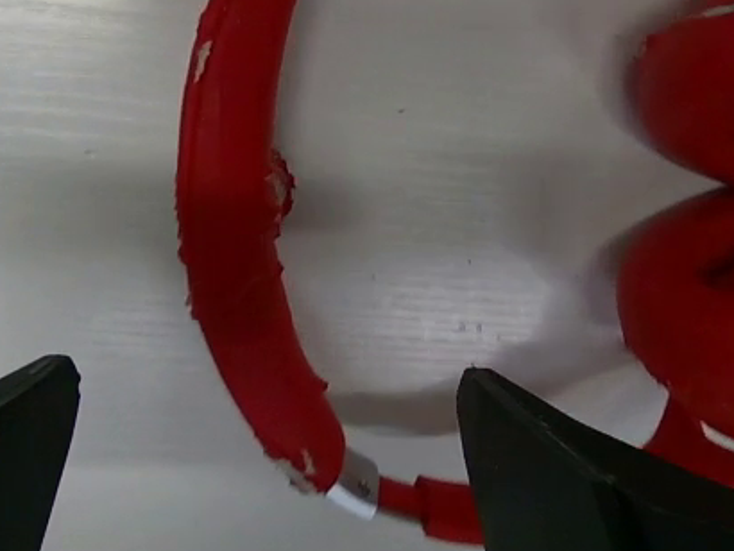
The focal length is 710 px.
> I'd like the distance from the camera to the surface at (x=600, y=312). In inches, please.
8.5
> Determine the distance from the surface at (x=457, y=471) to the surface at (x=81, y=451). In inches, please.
4.6
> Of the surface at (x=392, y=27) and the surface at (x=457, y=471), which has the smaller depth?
surface at (x=392, y=27)
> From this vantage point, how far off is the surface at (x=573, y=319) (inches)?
8.5
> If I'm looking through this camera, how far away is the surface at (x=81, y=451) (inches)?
7.7
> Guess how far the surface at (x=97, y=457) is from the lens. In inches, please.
7.7
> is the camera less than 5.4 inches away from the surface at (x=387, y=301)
no
